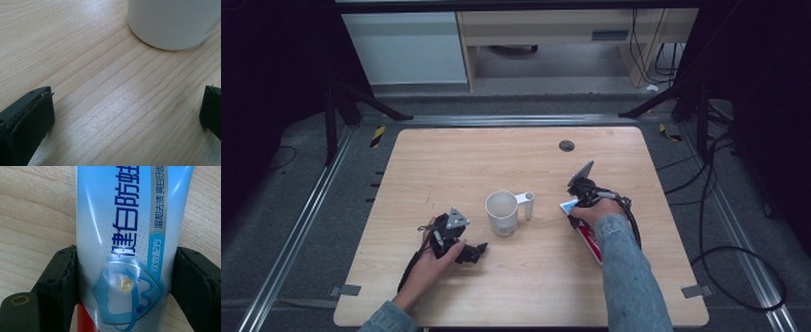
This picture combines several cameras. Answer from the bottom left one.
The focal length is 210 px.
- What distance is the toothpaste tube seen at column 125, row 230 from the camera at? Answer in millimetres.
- 88 mm
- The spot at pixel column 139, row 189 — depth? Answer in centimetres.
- 9.0 cm
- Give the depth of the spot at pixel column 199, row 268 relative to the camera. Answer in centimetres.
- 7.5 cm
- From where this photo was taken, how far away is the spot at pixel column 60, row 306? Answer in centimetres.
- 6.7 cm
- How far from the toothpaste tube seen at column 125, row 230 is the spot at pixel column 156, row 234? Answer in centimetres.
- 1.4 cm
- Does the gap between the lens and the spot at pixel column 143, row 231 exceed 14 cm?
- No
